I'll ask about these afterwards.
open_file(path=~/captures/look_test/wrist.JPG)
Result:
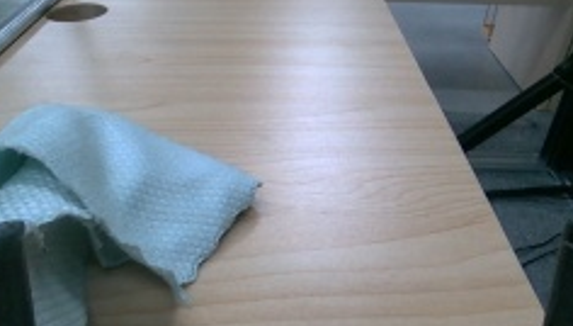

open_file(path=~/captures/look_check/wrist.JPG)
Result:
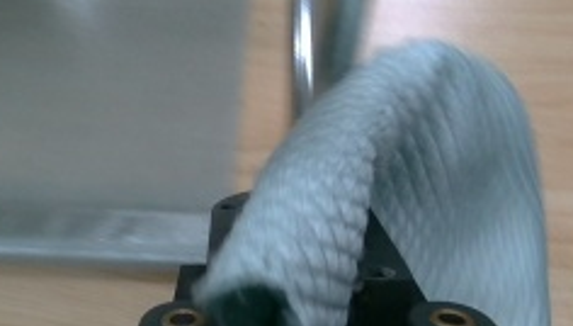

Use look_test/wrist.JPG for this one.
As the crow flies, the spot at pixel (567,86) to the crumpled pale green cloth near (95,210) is 141.0 cm.
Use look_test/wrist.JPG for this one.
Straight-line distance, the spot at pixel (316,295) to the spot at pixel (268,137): 10.5 cm.
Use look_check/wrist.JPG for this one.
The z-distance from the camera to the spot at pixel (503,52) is 24.5 cm.
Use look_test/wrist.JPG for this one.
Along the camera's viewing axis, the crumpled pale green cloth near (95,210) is 15.0 cm out.
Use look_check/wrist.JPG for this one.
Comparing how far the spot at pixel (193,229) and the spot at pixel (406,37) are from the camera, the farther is the spot at pixel (406,37).
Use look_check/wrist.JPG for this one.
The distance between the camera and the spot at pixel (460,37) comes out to 24.9 cm.
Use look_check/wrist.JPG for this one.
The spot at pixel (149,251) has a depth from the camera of 17.1 cm.
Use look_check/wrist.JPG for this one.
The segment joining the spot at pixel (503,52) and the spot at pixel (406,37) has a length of 4.2 cm.
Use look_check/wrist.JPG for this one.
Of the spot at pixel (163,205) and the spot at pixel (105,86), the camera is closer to the spot at pixel (163,205).
